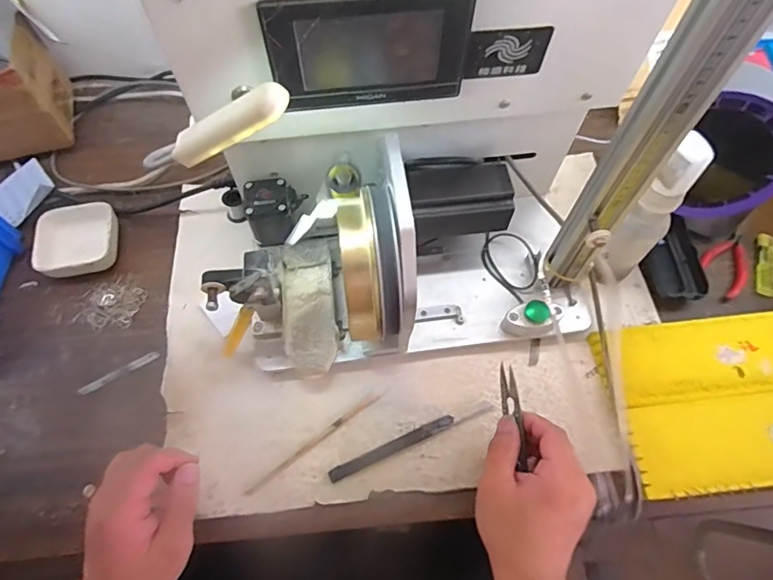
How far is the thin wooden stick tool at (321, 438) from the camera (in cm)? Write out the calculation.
Opposite edges: (245, 494), (378, 393)
Actual span across the view ≈ 16.2 cm
Span in the image = sqrt((378 - 245)^2 + (494 - 393)^2) = 167 px
Focal length ≈ 490 px
Depth = focal length * actual span / span in the image = 490 * 16.2 / 167 = 47.5 cm
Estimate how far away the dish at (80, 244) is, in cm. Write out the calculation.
Opposite edges: (33, 240), (118, 240)
Actual span across the view ≈ 10.0 cm
Span in the image = 118 - 33 = 85 px
Depth = focal length * actual span / span in the image = 490 * 10.0 / 85 = 57.6 cm
